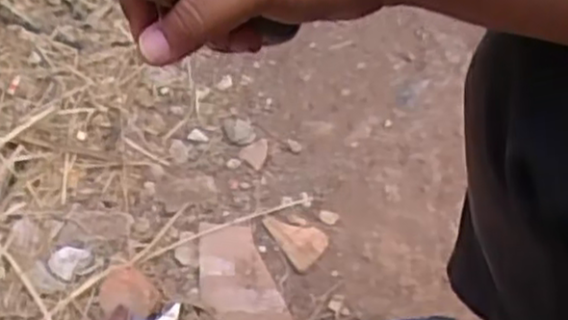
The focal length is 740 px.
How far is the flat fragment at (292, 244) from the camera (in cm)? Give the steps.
Endpoints: (267, 216), (306, 271)
Physical size ≈ 7.8 cm
Size in pixels = √((306 - 267)² + (271 - 216)²) = 67 px
Depth = focal length · physical size / size in pixels = 740 · 7.8 / 67 = 86.1 cm
